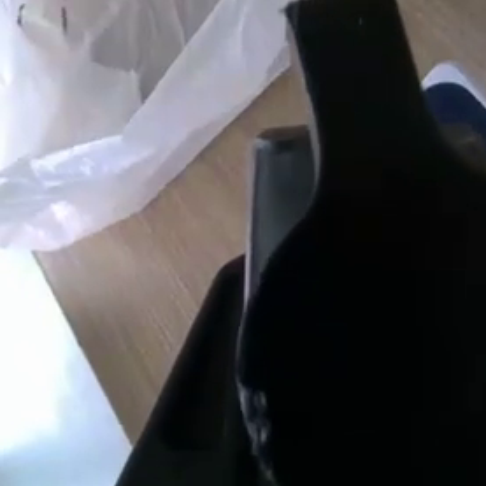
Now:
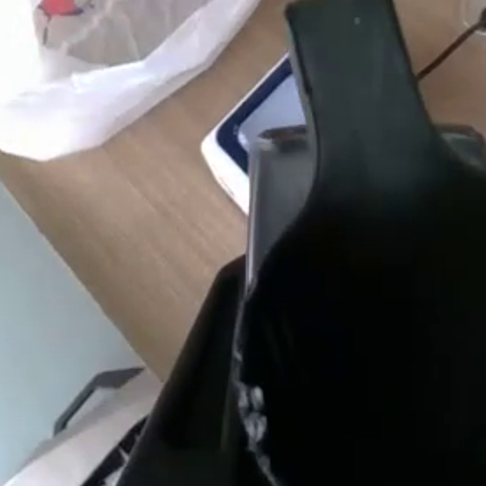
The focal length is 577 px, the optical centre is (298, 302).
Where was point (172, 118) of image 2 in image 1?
[239, 163]
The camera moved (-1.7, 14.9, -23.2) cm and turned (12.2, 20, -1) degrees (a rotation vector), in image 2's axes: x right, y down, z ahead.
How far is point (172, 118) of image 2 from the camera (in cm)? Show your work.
Same point in image 1: (239, 163)
Lens distortion: small
With the camera's turn undone = (239, 163) rotated by (-12.2, -20, 1) degrees = (25, 279)
Disparity in y = 279 − 118 = 161 px
Pixels from centre = 279 − 302 = -23 px
Depth = (focal length × move down − pixels from centre × move ahead) / disparity = (577 × 14.9 − (-23) × (-23.2)) / 161 = (8597.3 − 533.6) / 161 = 8063.7 / 161 = 50.1 cm
